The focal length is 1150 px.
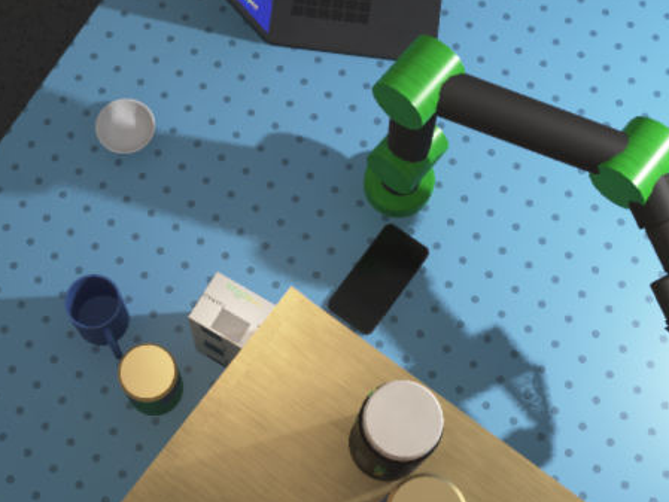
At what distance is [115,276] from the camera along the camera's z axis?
1543mm

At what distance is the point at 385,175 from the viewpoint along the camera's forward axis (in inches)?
58.71

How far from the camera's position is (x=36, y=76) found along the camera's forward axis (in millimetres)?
2373

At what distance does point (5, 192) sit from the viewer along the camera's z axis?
1.571 metres

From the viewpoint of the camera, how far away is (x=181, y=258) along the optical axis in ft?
5.106

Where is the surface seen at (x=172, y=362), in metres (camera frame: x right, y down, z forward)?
(-0.199, 0.137, 1.400)

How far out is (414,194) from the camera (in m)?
1.567

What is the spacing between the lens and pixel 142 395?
138.6cm

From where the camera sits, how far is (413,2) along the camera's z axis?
5.519 ft

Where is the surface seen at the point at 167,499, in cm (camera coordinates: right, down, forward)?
(-16.4, 24.5, 112.3)

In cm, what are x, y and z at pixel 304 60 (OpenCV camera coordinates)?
(-4.3, -27.4, 165.8)

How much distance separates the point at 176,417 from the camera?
149.0cm
